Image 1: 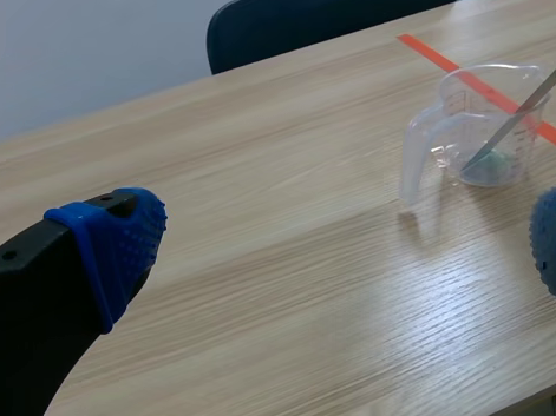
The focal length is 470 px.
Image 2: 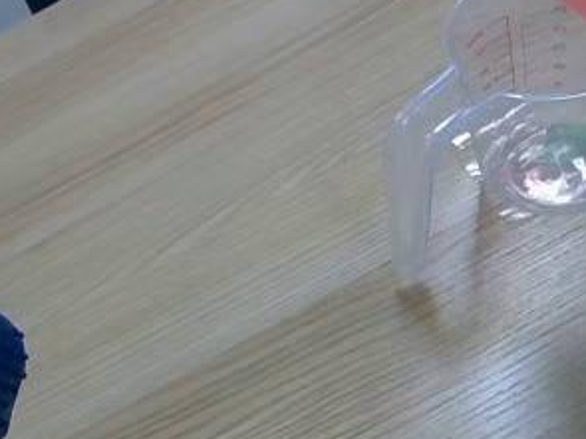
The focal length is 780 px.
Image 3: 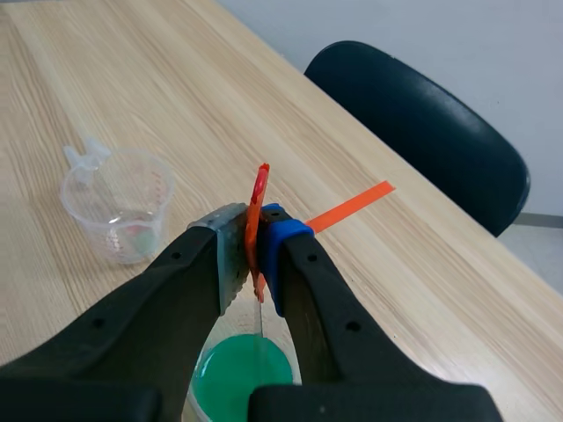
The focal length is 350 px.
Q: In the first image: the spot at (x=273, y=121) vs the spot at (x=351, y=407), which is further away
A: The spot at (x=273, y=121)
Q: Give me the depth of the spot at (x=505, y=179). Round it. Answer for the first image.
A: Around 40 centimeters
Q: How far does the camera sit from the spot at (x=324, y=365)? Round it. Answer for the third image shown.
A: Around 6 centimeters
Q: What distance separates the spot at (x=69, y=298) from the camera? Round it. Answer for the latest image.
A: Around 32 centimeters
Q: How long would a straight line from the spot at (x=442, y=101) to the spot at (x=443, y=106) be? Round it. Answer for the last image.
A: Around 1 centimeter
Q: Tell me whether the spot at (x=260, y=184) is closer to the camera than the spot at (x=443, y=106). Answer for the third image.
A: Yes
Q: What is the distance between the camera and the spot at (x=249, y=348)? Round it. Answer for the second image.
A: Around 37 centimeters
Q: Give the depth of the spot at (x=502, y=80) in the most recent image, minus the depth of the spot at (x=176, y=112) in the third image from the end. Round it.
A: 34 centimeters
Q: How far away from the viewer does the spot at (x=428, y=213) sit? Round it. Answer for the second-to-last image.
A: Around 35 centimeters
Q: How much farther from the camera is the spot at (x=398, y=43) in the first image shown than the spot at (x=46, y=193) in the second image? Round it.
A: 18 centimeters
